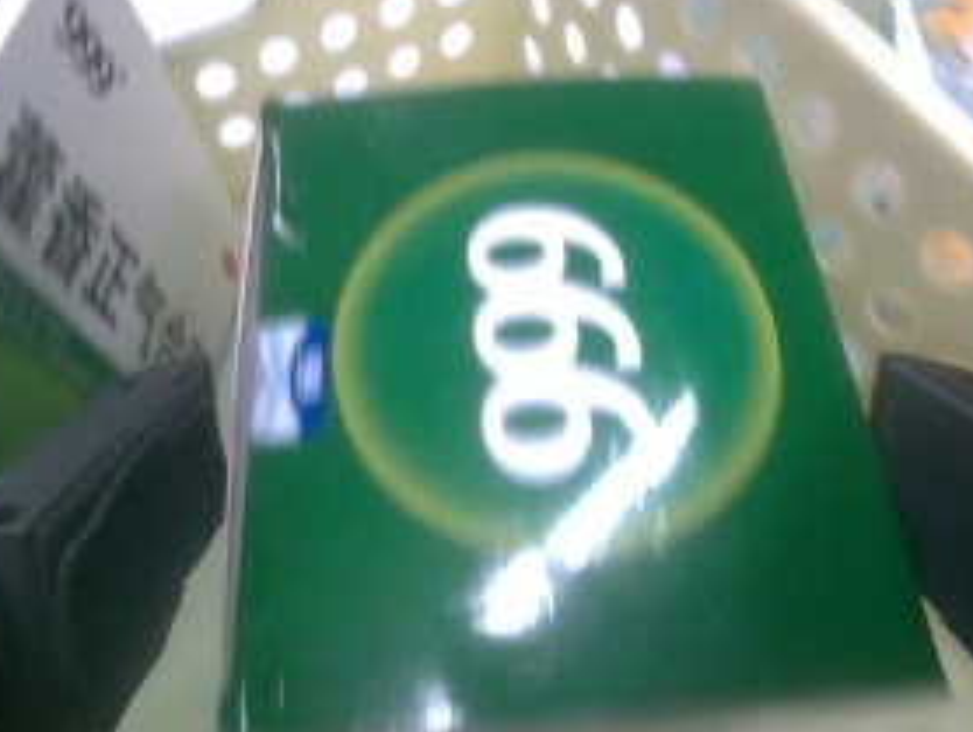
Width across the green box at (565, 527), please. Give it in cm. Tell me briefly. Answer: Somewhere near 6.6 cm.
